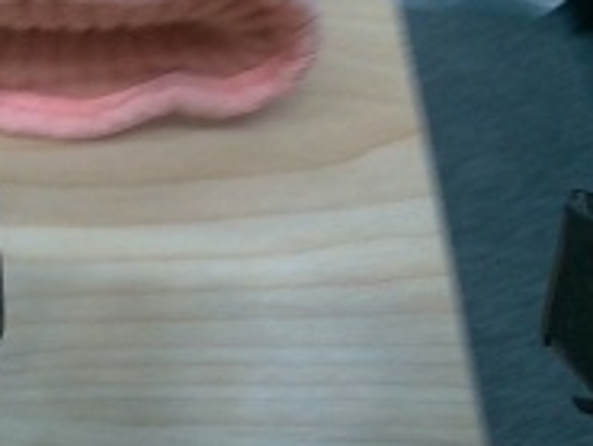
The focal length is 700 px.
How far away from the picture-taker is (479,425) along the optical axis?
0.14 meters

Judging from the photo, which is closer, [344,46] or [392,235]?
[392,235]

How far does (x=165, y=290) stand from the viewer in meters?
0.14

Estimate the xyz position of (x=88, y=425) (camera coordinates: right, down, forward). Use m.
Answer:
(-0.036, 0.035, 0.118)

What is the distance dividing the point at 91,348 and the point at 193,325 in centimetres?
2.0

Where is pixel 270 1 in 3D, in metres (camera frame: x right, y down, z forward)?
(-0.005, -0.042, 0.131)

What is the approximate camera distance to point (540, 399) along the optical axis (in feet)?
2.71

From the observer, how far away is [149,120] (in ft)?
0.53

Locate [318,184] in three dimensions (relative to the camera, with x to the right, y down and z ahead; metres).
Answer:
(0.005, -0.009, 0.161)

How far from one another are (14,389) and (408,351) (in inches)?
2.94

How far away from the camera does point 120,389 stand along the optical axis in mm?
123

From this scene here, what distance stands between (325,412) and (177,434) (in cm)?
2.7

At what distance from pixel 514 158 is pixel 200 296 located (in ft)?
3.19

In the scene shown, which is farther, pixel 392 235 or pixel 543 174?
pixel 543 174

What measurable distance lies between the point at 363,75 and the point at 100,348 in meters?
0.10

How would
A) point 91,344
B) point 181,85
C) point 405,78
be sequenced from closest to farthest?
1. point 91,344
2. point 181,85
3. point 405,78

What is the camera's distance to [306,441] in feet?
0.41

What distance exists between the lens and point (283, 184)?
15.8 cm

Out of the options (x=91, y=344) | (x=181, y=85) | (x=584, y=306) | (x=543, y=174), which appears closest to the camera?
(x=584, y=306)

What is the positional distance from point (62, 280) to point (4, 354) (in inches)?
0.71

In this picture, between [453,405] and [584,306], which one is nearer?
[584,306]

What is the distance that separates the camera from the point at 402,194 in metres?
0.16

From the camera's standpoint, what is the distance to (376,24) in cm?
19.9
